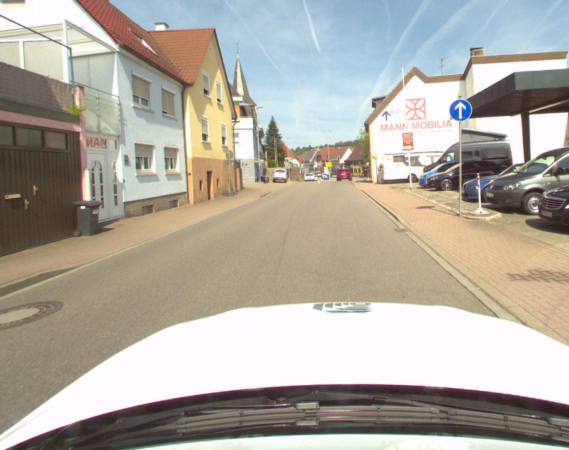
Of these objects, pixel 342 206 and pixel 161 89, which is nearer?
pixel 342 206

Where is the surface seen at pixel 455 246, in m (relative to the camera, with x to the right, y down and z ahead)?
(3.27, 0.42, 6.52)

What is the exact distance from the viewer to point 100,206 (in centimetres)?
1065

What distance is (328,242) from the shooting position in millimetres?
7703

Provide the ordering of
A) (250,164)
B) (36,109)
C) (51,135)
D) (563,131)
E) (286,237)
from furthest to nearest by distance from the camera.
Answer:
1. (250,164)
2. (563,131)
3. (51,135)
4. (36,109)
5. (286,237)

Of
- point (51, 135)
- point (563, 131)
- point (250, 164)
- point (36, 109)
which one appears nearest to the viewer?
point (36, 109)

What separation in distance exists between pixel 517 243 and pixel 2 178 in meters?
10.4

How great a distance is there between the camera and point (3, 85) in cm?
832

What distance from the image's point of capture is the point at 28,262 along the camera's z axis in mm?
7960

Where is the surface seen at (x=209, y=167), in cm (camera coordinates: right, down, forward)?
(-420, -340, 2137)

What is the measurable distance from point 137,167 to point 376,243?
10586 millimetres

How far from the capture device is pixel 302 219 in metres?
11.2

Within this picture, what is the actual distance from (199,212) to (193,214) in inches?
21.6

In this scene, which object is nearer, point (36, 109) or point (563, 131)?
point (36, 109)

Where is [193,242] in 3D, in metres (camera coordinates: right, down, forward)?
(-2.02, 0.34, 8.79)

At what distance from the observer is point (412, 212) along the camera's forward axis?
1096 centimetres

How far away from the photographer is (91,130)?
1155 centimetres

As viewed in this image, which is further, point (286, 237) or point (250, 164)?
point (250, 164)

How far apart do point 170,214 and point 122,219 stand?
2254 millimetres

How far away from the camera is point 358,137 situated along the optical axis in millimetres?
57654

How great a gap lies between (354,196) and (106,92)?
40.2 ft

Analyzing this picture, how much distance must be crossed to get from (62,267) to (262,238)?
11.9ft

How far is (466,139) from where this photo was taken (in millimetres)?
22617
